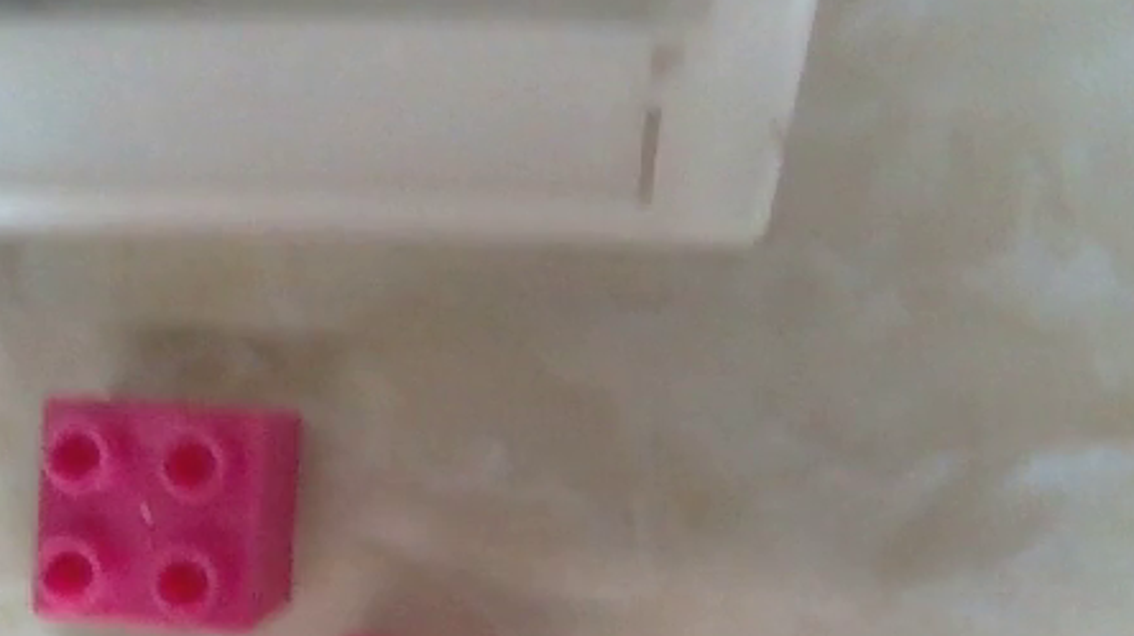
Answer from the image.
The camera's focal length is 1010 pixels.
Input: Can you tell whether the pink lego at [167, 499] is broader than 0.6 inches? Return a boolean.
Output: True
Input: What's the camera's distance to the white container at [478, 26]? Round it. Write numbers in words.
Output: Four inches
